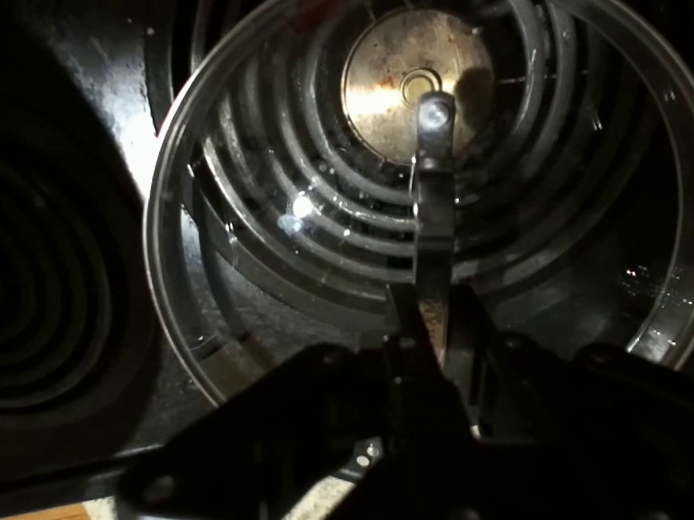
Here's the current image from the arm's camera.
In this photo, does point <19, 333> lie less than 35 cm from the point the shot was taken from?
yes
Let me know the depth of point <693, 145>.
19.0 cm
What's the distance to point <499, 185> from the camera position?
23.2 cm
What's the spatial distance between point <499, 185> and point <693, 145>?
7.0 cm
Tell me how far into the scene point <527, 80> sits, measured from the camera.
21.7 cm
